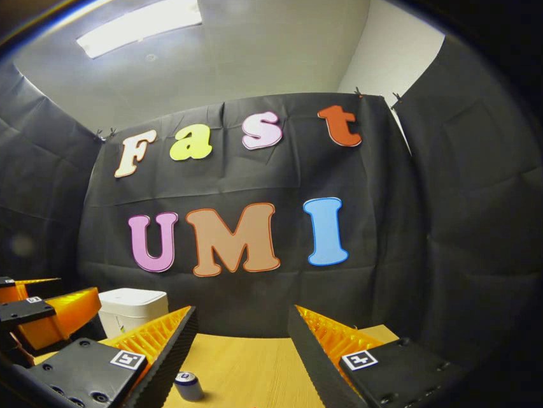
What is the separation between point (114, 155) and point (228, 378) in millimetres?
1109

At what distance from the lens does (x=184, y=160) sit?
0.72m

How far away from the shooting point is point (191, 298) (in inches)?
22.83

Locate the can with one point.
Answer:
[188, 386]

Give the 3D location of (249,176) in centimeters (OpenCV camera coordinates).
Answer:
(-6.7, -10.3, 67.4)

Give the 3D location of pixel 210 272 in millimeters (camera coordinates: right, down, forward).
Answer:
(-187, 239, 599)

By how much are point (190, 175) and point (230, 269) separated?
1.283 ft

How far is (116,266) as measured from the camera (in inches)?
25.20

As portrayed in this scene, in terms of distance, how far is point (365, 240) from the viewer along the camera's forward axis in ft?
1.96

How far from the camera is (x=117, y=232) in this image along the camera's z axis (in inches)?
26.77

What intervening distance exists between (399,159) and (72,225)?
1.47 meters

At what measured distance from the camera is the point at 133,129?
0.83 meters

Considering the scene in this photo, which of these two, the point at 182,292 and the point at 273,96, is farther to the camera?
the point at 273,96

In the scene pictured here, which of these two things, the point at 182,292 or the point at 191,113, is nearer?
the point at 182,292

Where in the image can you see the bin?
(132, 307)

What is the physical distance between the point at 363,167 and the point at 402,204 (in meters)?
0.19

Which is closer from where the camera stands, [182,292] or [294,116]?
[182,292]

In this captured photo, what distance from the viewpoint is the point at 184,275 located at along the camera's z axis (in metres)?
0.60

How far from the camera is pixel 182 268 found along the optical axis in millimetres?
609
